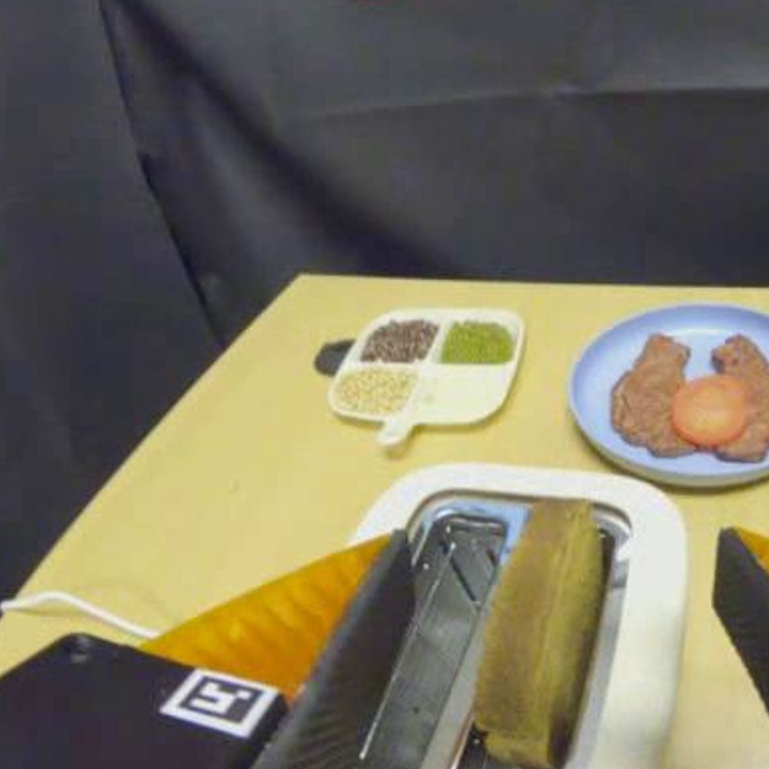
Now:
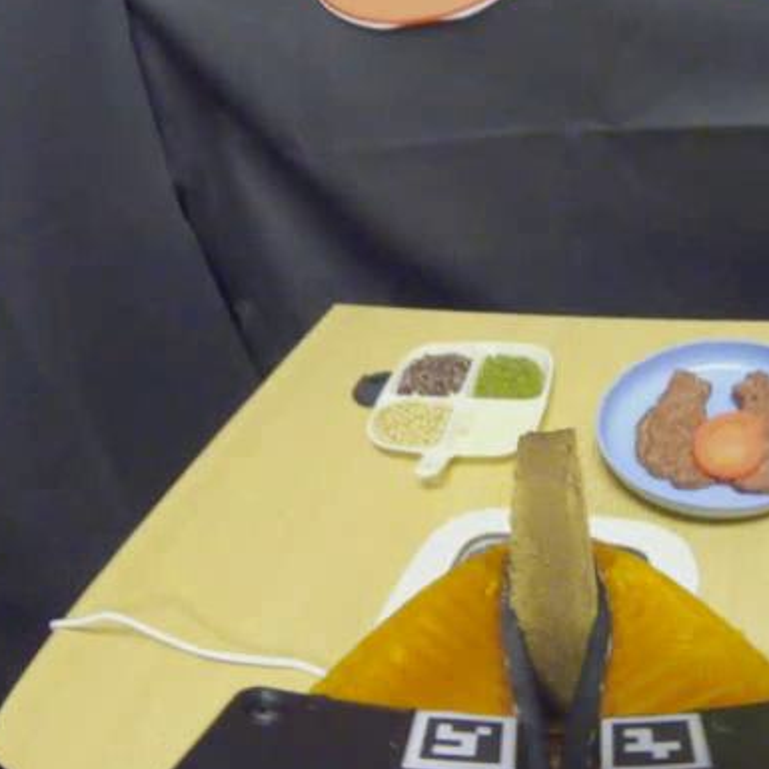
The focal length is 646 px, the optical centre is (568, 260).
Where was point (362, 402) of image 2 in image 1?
[323, 370]
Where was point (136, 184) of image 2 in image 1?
[101, 153]
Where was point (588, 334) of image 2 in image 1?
[559, 300]
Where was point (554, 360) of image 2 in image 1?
[524, 326]
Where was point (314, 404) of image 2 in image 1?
[274, 373]
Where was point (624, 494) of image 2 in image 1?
[600, 462]
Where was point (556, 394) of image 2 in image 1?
[526, 360]
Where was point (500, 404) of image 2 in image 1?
[467, 370]
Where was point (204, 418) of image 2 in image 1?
[167, 396]
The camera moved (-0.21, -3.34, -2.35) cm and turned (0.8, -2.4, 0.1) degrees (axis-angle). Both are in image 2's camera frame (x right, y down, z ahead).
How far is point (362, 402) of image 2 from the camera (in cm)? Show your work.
In image 1: (323, 370)
Lens distortion: too large to triangulate
Depth by eye ≈ 59.8 cm
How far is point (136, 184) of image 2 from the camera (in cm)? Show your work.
In image 1: (101, 153)
Lens distortion: too large to triangulate
Depth by eye ≈ 70.9 cm
